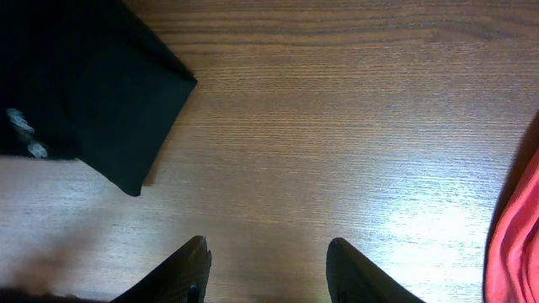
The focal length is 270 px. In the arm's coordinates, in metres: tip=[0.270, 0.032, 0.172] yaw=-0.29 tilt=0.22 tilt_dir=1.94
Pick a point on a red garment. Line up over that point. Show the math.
Red garment: at (511, 283)
Going straight down, the gripper lands at: (293, 140)
Offset right in the picture ≈ 0.221 m
Offset up in the picture ≈ -0.138 m
Picture right, in the arm's axes = (cos(yaw), sin(yaw)) = (cos(-0.29), sin(-0.29)) = (0.958, -0.286)
Picture up, in the arm's axes = (-sin(yaw), cos(yaw)) = (0.286, 0.958)
Move = offset right * picture right + offset up * picture up = 0.221 * (0.958, -0.286) + (-0.138) * (0.286, 0.958) = (0.172, -0.195) m
Goal = tip + move = (0.270, 0.032) + (0.172, -0.195) = (0.442, -0.163) m
Length of the move = sqrt(0.172^2 + (-0.195)^2) = 0.260 m
Lined up already (within 0.02 m)? 0.260 >= 0.02, so no
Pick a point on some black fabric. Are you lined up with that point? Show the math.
Black fabric: at (98, 84)
Going straight down, the gripper lands at: (293, 140)
Offset right in the picture ≈ -0.203 m
Offset up in the picture ≈ 0.053 m
Picture right, in the arm's axes = (cos(yaw), sin(yaw)) = (cos(-0.29), sin(-0.29)) = (0.958, -0.286)
Picture up, in the arm's axes = (-sin(yaw), cos(yaw)) = (0.286, 0.958)
Move = offset right * picture right + offset up * picture up = -0.203 * (0.958, -0.286) + 0.053 * (0.286, 0.958) = (-0.179, 0.109) m
Goal = tip + move = (0.270, 0.032) + (-0.179, 0.109) = (0.091, 0.141) m
Length of the move = sqrt((-0.179)^2 + 0.109^2) = 0.210 m
Lined up (within 0.02 m)? 0.210 >= 0.02, so no
